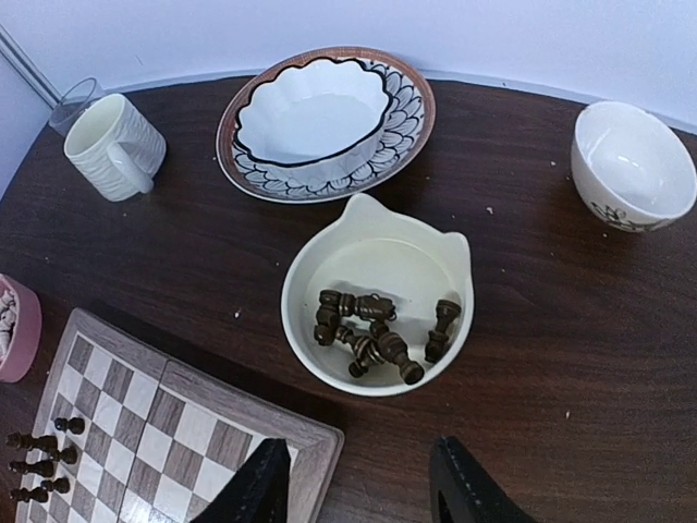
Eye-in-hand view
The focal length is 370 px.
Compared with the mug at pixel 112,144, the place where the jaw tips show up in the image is lower.
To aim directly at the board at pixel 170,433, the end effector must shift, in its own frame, down.
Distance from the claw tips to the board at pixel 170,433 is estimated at 210 millimeters.
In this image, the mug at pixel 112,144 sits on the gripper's left.
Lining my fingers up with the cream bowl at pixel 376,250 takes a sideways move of 15 millimeters to the right.
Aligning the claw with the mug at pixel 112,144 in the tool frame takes 244 millimeters to the left and 70 millimeters up.
